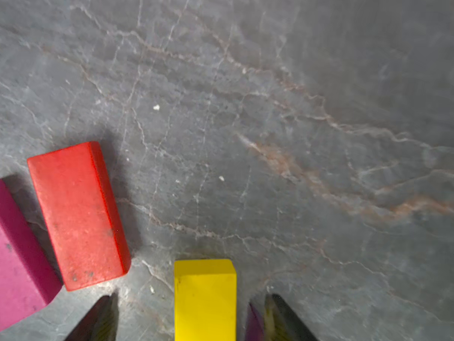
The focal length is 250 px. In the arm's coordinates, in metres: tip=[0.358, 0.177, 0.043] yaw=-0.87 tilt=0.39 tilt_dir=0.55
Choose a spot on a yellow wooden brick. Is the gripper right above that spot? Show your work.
Yellow wooden brick: at (206, 282)
Where the gripper would land: (189, 275)
Offset right in the image ~ 0.008 m
Offset up in the image ~ -0.003 m
Image right, in the arm's axes = (cos(yaw), sin(yaw)) = (cos(-0.87), sin(-0.87)) = (0.645, -0.764)
Image up, in the arm's axes = (-sin(yaw), cos(yaw)) = (0.764, 0.645)
Move = offset right * image right + offset up * image up = 0.008 * (0.645, -0.764) + (-0.003) * (0.764, 0.645) = (0.003, -0.008) m
Target = tip + move = (0.358, 0.177) + (0.003, -0.008) = (0.361, 0.169) m
Distance to move = sqrt(0.003**2 + (-0.008)**2) = 0.009 m
Lined up (within 0.02 m)? 0.009 < 0.02, so yes
